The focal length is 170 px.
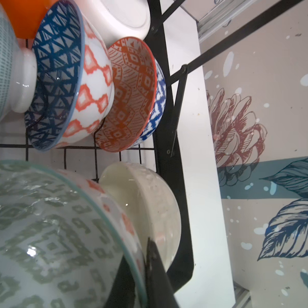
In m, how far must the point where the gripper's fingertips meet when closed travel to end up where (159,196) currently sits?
0.052

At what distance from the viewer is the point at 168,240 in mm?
136

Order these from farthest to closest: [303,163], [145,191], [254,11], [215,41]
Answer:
[215,41] > [254,11] > [303,163] > [145,191]

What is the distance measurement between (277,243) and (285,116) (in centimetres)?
27.8

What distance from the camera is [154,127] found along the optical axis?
18.0cm

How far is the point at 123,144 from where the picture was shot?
179 millimetres

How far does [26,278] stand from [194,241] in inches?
11.90

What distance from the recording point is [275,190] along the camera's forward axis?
0.433m

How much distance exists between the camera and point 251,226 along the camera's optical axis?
470 millimetres

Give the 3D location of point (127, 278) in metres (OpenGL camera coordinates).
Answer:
(-0.010, -0.046, -0.068)

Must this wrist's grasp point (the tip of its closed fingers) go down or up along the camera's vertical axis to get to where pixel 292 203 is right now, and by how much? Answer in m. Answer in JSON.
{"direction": "down", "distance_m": 0.053}

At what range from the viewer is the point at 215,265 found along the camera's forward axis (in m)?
0.384

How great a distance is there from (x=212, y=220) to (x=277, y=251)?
0.565 ft

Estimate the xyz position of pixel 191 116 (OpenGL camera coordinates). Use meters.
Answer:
(0.086, 0.083, -0.416)

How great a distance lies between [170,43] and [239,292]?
603 mm

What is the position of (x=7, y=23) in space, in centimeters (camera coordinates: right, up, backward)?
(-9.0, 7.5, -9.8)

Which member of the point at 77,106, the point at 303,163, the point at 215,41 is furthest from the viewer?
the point at 215,41

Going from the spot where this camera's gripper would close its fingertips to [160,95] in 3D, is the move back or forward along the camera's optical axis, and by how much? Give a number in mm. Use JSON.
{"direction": "forward", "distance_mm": 71}

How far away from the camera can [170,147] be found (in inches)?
9.94

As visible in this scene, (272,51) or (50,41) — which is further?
(272,51)

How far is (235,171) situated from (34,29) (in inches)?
20.06

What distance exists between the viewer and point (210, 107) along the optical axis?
1.849ft

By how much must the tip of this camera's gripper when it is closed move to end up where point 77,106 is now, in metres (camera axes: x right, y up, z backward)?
(-0.044, 0.079, -0.018)

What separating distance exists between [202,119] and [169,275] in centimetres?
33.6

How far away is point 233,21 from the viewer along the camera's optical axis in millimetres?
522

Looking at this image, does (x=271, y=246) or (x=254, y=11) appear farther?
(x=254, y=11)

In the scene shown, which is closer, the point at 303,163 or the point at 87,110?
the point at 87,110
